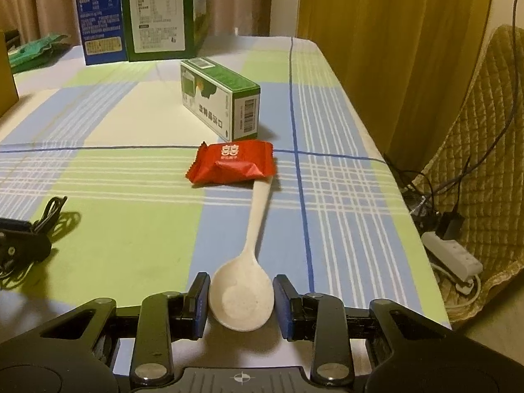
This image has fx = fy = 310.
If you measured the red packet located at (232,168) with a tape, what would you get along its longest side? Roughly 6.9 centimeters.
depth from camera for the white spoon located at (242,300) The white spoon located at (242,300) sits about 15.0 centimeters away.
